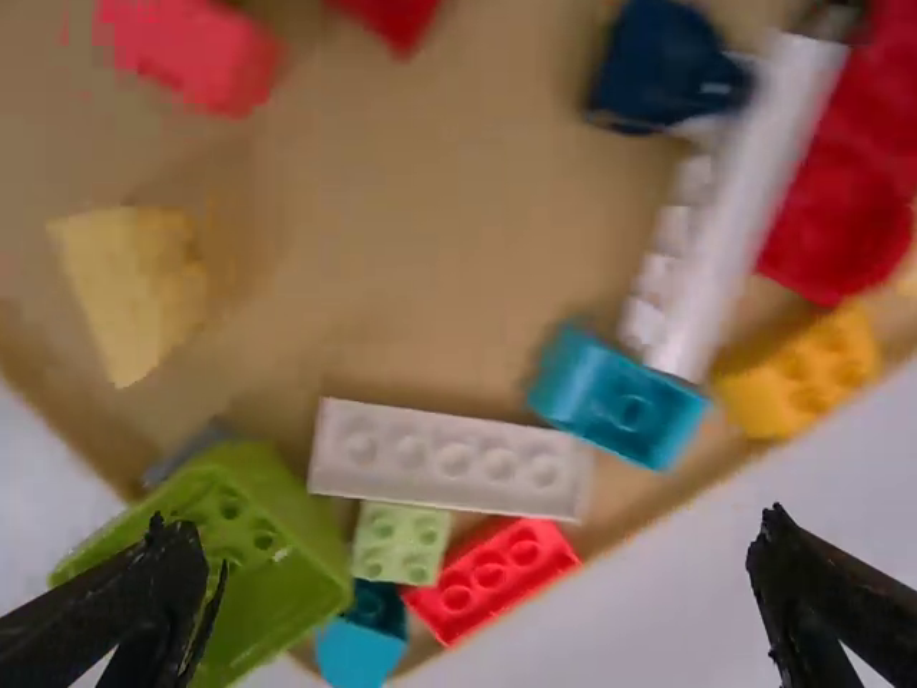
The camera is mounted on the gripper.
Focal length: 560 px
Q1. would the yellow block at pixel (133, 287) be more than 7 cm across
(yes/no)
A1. no

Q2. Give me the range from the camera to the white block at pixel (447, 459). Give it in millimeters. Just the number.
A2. 196

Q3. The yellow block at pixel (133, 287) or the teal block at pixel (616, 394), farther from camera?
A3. teal block

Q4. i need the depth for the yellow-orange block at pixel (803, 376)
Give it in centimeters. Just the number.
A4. 19.7

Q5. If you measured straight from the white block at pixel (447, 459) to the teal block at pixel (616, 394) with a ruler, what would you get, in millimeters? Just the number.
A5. 63

